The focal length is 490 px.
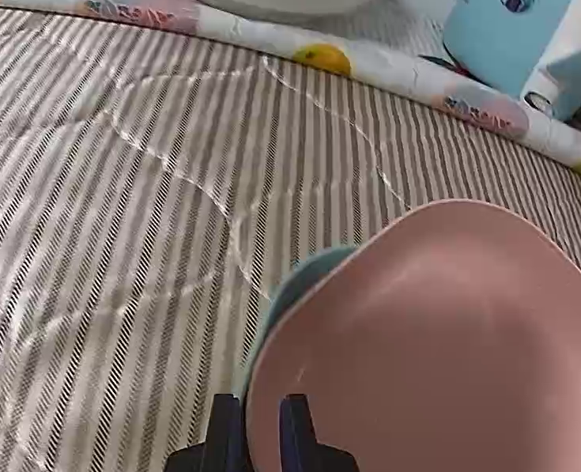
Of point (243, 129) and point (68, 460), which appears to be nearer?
point (68, 460)

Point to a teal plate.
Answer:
(305, 274)

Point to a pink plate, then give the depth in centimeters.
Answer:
[439, 369], 15.6 centimeters

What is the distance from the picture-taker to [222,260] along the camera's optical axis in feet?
0.682

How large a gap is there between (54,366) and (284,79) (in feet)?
0.727

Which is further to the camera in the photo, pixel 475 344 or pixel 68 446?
pixel 475 344

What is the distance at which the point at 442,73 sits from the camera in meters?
0.322

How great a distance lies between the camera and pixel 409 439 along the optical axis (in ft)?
0.467

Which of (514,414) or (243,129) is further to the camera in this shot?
(243,129)

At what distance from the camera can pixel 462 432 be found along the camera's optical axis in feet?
0.483

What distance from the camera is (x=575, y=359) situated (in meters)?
0.160

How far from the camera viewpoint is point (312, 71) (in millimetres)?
314

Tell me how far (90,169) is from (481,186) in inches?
9.30

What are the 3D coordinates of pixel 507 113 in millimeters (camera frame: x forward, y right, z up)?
(331, 162, 94)

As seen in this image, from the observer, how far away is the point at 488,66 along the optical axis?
37.0cm

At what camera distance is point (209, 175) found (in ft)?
0.762

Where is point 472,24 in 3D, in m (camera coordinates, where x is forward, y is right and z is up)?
(0.368, 0.156, 0.183)

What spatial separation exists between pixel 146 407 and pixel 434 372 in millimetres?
101

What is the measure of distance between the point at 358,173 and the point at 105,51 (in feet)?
0.552
